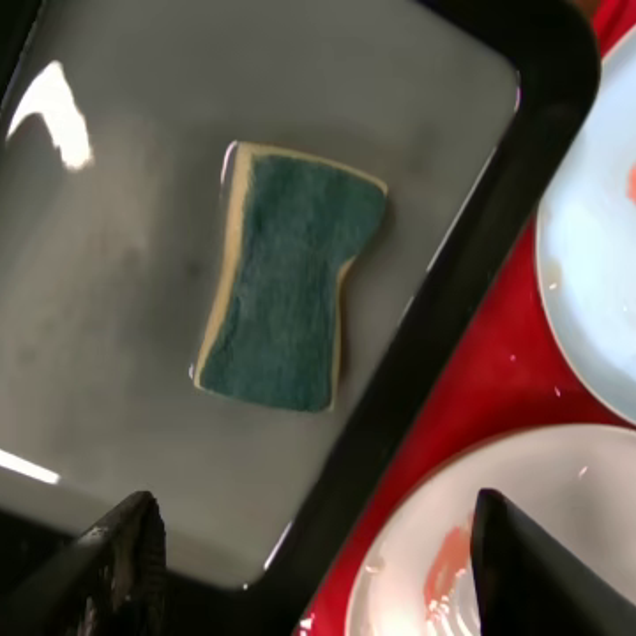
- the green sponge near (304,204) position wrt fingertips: 0.4 centimeters to the left / 2.2 centimeters up / 12.0 centimeters forward.
